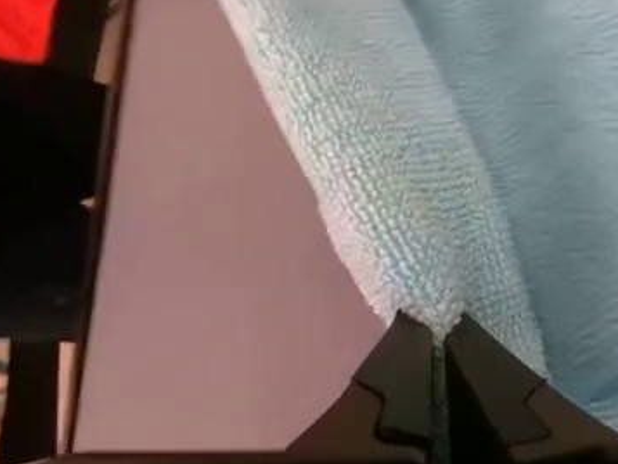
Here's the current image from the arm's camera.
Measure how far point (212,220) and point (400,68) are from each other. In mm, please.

107 millimetres

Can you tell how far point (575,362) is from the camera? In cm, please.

11.7 centimetres

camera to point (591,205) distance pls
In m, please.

0.122 metres

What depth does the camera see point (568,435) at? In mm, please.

58 millimetres

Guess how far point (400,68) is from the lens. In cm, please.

13.0 centimetres

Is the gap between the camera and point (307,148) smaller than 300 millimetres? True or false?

true

